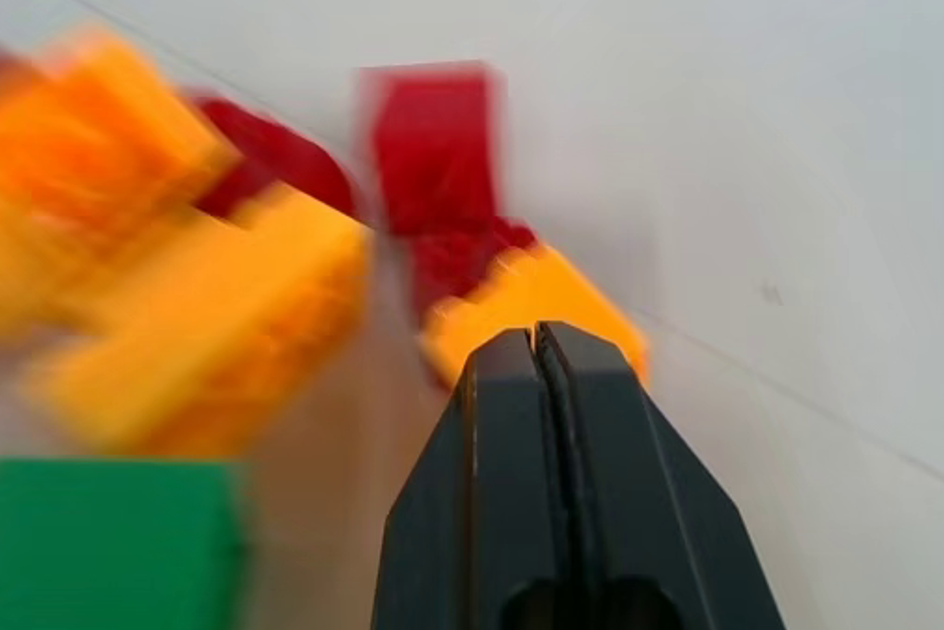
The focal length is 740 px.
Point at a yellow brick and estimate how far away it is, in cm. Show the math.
Position in the image: (531, 302)
Edges: (428, 315), (624, 313)
Apparent size = √((624 - 428)² + (315 - 313)²) = 196 px
True size ≈ 3.5 cm
Depth = focal length · true size / apparent size = 740 · 3.5 / 196 = 13.2 cm
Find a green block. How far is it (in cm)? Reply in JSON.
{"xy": [80, 575], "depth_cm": 9.1}
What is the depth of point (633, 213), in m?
0.18
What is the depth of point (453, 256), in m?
0.15
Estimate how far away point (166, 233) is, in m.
0.13
